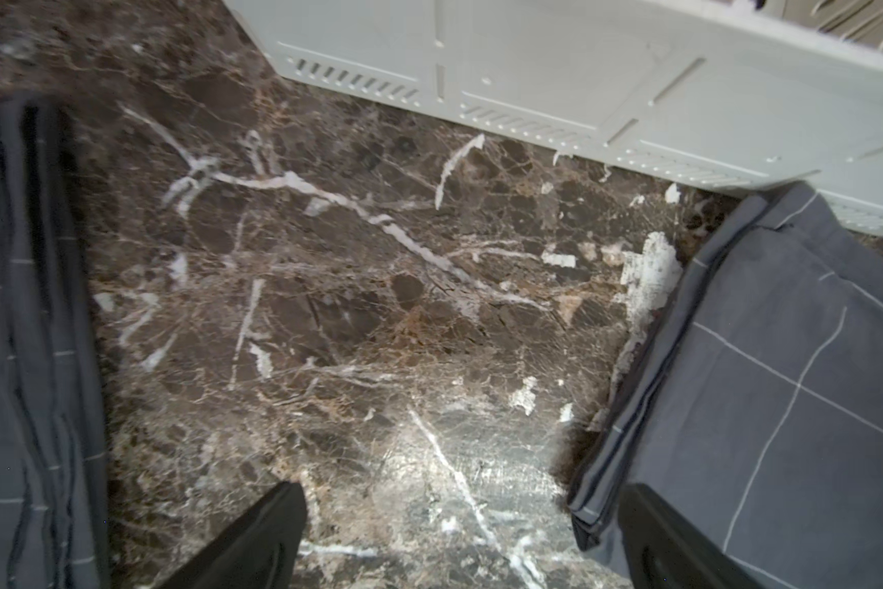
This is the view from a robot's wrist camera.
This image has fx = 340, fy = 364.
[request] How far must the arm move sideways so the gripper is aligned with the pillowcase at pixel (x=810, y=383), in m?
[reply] Just about 0.193 meters to the right.
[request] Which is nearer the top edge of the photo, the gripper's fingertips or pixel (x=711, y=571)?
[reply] The gripper's fingertips are nearer the top of the photo than pixel (x=711, y=571).
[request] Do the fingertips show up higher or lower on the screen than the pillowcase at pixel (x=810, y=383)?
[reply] In the photo, the fingertips appear lower than the pillowcase at pixel (x=810, y=383).
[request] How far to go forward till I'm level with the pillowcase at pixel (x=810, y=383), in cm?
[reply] Close to 8.9 centimeters.
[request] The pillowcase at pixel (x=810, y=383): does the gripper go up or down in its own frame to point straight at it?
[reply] Go down.
